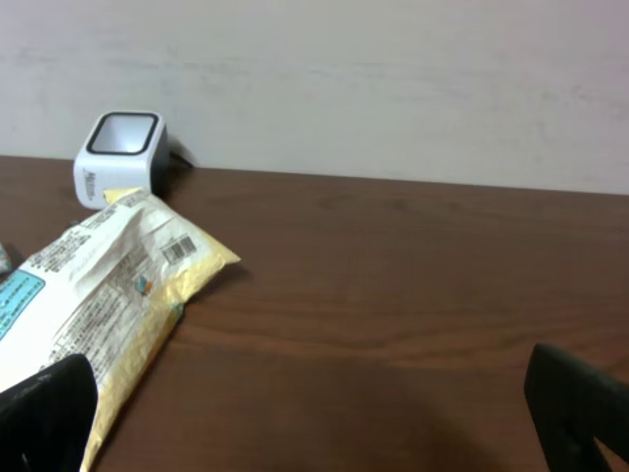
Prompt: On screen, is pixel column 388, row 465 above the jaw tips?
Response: No.

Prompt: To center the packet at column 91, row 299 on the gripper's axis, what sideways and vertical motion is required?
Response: 13.7 centimeters left / 8.1 centimeters down.

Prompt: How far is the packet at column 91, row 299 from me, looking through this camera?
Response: 27.3 centimeters.

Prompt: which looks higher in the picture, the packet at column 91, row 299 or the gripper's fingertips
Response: The packet at column 91, row 299.

